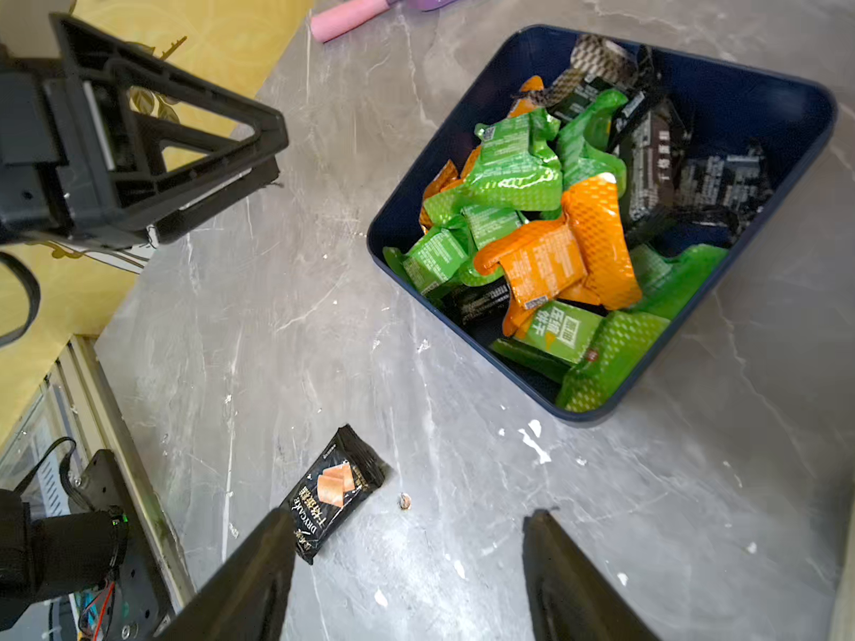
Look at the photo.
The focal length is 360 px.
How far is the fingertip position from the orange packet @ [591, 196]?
18.5 cm

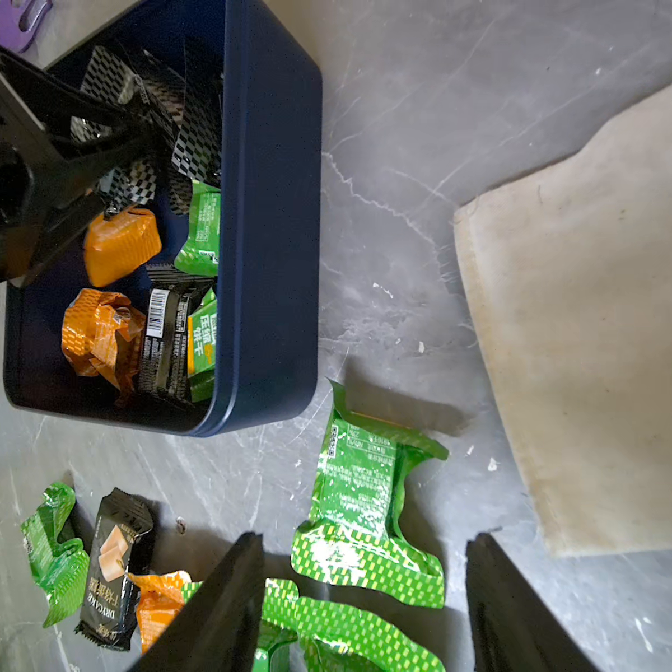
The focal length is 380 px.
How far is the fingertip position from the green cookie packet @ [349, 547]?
8.2 cm

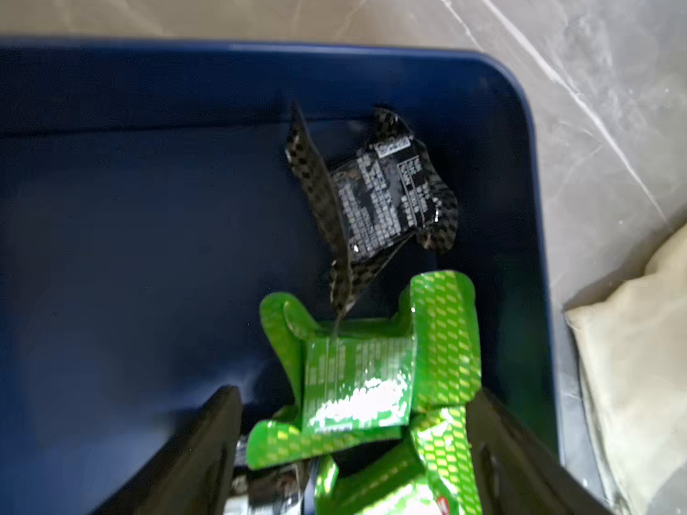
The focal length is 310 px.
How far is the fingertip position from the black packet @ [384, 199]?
6.3 cm

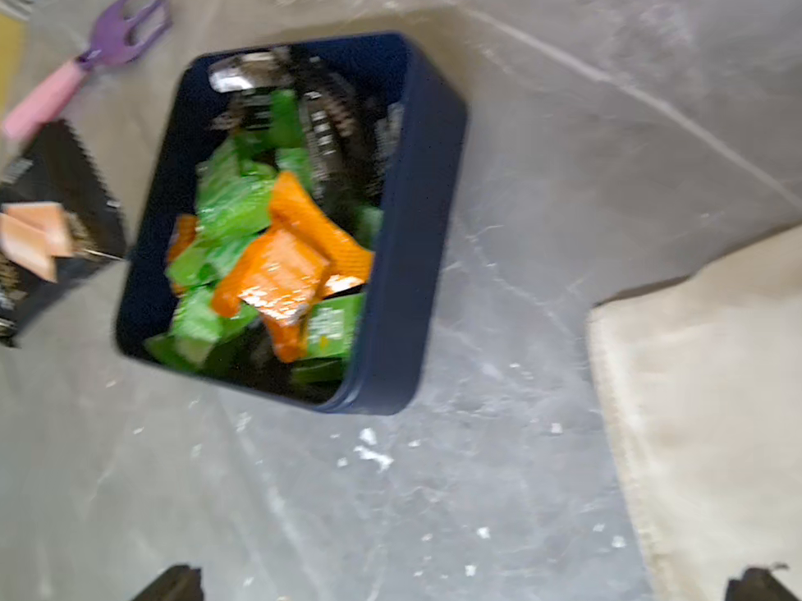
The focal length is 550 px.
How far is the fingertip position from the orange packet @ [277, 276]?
23.3 cm

